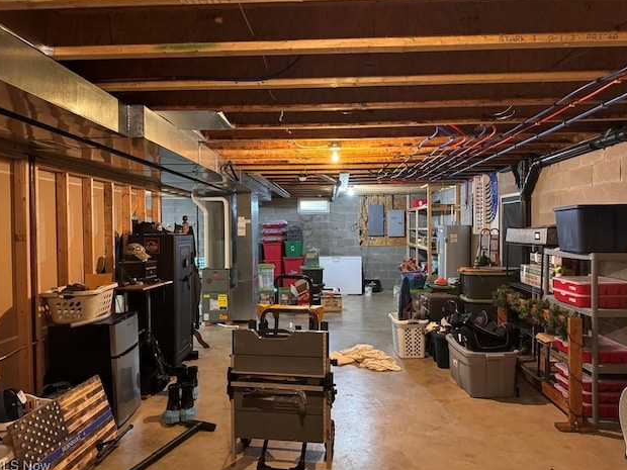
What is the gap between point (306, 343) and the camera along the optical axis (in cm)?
249

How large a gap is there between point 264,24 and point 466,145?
8.39 ft

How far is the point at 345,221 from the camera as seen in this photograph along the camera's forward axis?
977cm

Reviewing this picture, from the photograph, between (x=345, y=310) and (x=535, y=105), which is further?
(x=345, y=310)

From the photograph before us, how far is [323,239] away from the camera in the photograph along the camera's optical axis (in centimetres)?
976

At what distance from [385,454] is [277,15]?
2.57 m

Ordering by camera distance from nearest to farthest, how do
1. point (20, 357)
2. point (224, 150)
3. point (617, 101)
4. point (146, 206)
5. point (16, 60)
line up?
point (16, 60) → point (617, 101) → point (20, 357) → point (224, 150) → point (146, 206)

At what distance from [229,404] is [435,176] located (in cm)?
443

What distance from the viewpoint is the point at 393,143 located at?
3.97 metres

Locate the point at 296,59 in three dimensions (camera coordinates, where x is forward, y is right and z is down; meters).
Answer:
(2.20, -0.09, -0.91)

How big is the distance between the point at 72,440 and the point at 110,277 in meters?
1.35

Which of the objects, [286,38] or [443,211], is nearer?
[286,38]

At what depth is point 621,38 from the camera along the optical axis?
1.77 metres

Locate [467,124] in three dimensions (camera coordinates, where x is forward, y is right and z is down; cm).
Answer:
(325, 118, -84)

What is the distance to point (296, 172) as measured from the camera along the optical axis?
18.9 feet

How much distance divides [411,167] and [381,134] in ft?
6.03

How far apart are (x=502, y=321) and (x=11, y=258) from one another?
4.37 meters

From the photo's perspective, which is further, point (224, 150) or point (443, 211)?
point (443, 211)

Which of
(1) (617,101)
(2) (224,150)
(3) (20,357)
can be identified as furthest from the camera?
(2) (224,150)

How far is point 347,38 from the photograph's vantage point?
1.85 meters

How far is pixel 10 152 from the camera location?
2797mm

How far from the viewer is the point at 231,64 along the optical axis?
91.5 inches

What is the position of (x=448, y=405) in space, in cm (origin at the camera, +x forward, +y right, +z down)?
(341, 109, 138)
